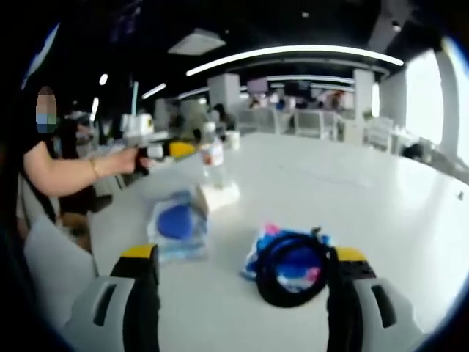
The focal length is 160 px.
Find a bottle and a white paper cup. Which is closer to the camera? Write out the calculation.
Bottle: pixel (210, 143), depth ~ 40.0 cm
White paper cup: pixel (233, 137), depth ~ 75.2 cm
Depths: 40.0 < 75.2
Closer: bottle
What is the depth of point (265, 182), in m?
0.449
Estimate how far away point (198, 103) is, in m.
5.096
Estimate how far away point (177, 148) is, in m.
0.319
